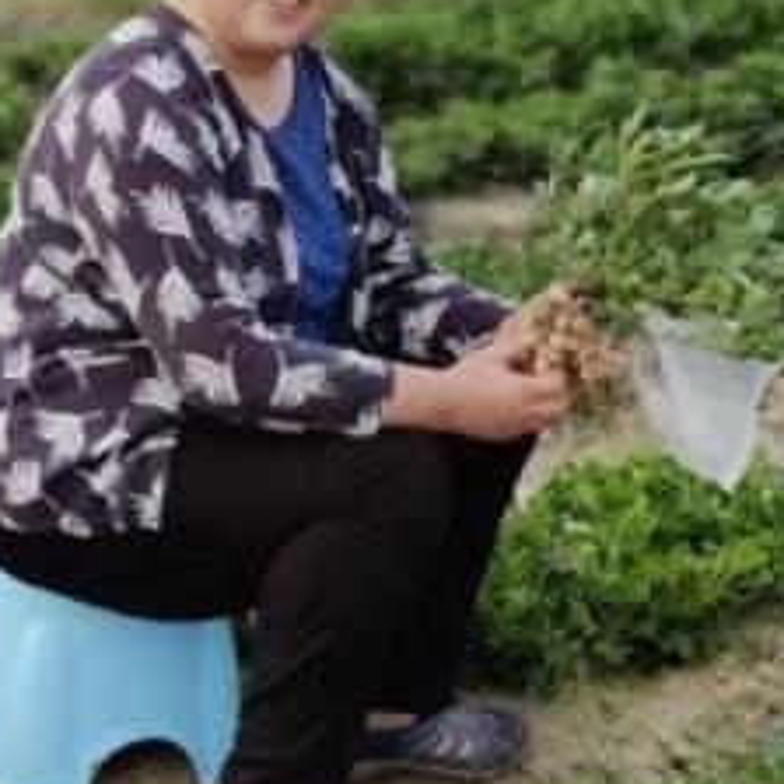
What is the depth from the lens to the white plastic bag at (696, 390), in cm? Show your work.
Edges: (631, 365), (761, 433)
Real span across the line of sight ≈ 18.3 cm
Span in pixels = √((761 - 631)² + (433 - 365)²) = 147 px
Focal length ≈ 2860 px
Depth = focal length · real span / span in pixels = 2860 · 18.3 / 147 = 356.0 cm
